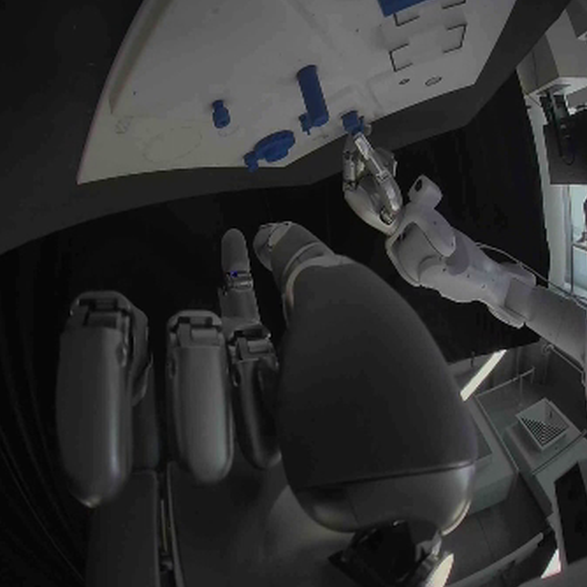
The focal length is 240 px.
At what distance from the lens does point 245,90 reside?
6.00 inches

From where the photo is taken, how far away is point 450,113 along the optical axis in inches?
16.15

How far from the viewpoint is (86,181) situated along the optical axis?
6.66 inches

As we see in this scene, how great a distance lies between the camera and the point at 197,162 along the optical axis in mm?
273

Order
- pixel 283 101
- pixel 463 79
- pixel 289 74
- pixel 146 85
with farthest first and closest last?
1. pixel 463 79
2. pixel 283 101
3. pixel 289 74
4. pixel 146 85

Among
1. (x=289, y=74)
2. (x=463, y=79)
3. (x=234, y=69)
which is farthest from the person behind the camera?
(x=463, y=79)

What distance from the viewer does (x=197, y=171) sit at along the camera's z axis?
306 mm

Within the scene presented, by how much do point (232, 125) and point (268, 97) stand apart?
0.060 metres

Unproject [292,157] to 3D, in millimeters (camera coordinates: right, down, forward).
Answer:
(-1, -209, 424)

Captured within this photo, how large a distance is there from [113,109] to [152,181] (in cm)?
17.9

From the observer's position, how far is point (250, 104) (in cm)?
17.8

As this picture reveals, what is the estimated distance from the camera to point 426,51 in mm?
146

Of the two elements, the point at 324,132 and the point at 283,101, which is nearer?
the point at 283,101

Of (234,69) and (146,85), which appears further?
(234,69)

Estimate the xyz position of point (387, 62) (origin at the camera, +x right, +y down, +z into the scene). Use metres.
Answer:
(0.094, -0.182, 0.180)

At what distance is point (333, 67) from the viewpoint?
0.162 metres

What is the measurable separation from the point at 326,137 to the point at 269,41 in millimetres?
281

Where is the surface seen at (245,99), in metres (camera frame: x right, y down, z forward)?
(-0.039, -0.127, 0.165)

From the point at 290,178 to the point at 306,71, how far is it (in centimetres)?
49.5

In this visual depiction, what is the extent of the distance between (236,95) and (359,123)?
8.11 inches

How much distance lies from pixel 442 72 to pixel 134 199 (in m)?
0.431

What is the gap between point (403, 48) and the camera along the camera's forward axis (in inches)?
5.37

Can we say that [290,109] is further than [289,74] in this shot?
Yes
